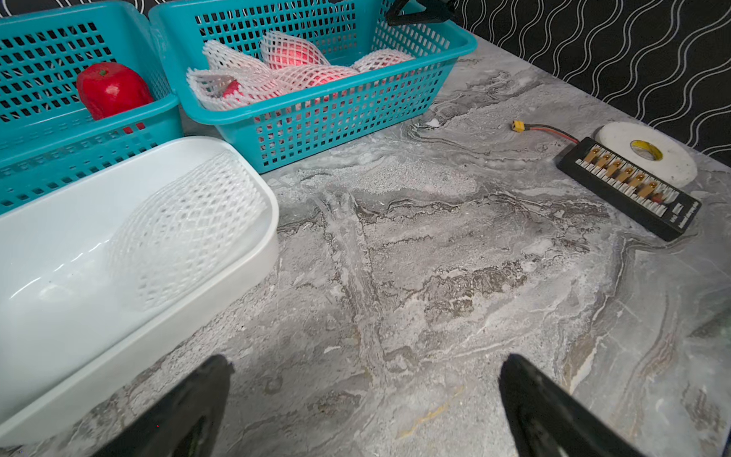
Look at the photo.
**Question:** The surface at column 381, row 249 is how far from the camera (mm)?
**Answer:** Maybe 303 millimetres.

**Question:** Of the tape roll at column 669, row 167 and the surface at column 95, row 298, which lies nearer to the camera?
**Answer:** The surface at column 95, row 298.

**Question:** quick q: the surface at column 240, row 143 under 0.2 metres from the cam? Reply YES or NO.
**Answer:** NO.

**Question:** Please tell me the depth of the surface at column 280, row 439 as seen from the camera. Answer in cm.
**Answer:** About 21.5 centimetres.

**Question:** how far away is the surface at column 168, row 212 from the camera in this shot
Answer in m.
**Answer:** Close to 0.256 metres.

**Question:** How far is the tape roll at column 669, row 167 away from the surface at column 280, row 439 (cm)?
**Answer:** Around 54.9 centimetres, point to point.

